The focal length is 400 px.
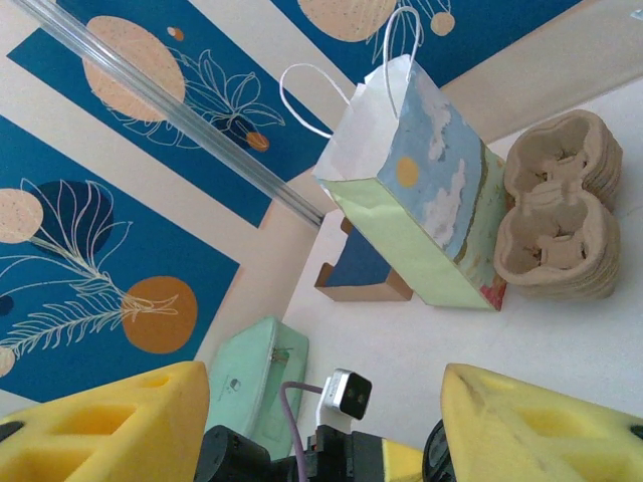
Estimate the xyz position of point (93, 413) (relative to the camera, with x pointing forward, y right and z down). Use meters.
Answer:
(0.072, -0.041, 0.032)

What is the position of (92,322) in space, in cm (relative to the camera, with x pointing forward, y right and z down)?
(75.0, -43.4, 15.7)

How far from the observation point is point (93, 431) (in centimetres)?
7.3

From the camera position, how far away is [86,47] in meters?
0.829

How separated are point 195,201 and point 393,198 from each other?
0.666 m

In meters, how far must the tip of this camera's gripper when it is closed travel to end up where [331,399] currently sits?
0.326

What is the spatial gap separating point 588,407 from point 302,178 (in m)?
0.970

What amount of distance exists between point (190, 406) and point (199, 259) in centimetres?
85.8

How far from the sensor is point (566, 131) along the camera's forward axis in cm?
45.4

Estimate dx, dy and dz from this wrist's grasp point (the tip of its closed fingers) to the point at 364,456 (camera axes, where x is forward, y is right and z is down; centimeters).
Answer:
(24.4, 3.7, 15.2)

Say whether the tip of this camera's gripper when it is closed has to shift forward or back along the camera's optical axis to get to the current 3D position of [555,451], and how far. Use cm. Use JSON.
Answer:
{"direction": "back", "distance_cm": 3.6}

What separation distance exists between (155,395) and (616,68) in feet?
2.362

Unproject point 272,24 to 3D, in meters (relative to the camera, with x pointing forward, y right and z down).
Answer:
(0.682, -0.082, -0.377)

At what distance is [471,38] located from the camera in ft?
1.944

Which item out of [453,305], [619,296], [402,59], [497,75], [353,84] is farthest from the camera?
[353,84]

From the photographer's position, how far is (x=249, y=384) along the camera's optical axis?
69.1 centimetres

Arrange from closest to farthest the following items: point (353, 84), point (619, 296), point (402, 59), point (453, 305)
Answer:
point (619, 296), point (402, 59), point (453, 305), point (353, 84)

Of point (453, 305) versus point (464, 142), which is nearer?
point (464, 142)

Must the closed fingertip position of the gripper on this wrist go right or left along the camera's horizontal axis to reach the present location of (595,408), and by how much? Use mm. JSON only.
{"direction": "right", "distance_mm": 48}

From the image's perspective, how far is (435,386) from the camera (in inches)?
19.87

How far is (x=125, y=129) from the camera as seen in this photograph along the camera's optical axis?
866 millimetres

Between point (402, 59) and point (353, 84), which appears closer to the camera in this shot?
point (402, 59)

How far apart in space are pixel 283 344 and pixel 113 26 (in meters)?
0.733

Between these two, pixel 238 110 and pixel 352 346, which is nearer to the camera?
pixel 352 346

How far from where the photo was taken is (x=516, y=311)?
0.474 m

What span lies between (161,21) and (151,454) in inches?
34.43

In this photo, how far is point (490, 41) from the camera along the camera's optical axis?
0.588m
